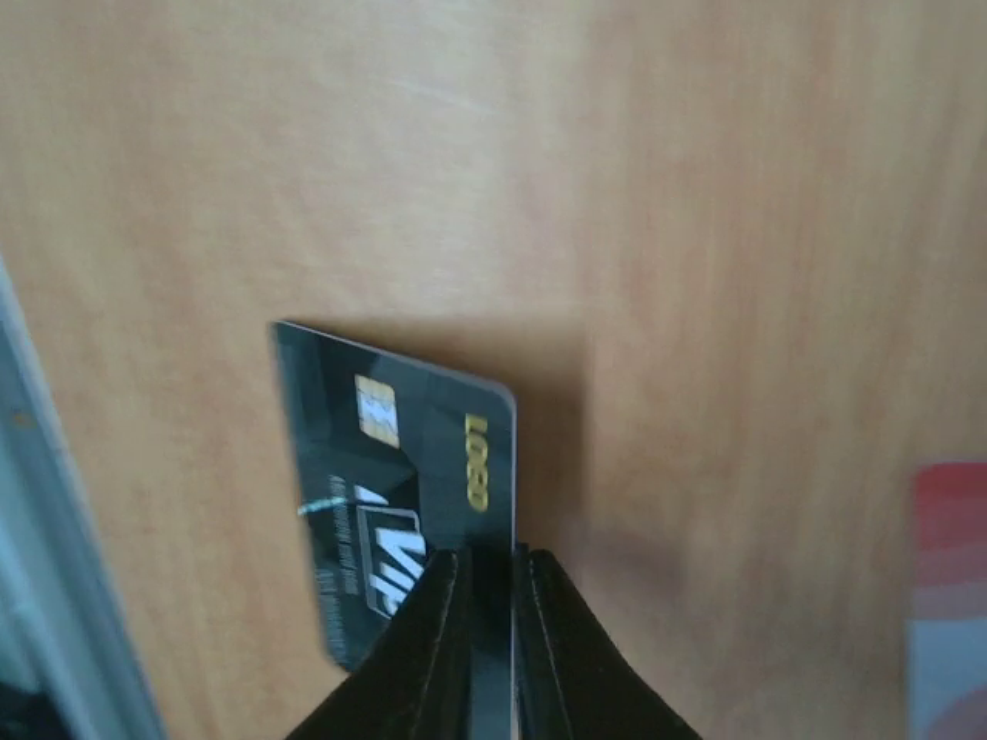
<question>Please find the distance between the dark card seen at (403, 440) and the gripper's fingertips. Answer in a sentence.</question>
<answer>From the end effector fingertips to the dark card seen at (403, 440) it is 2.7cm.</answer>
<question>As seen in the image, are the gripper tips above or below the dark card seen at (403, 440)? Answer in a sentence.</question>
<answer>The gripper tips appear below the dark card seen at (403, 440) in the image.</answer>
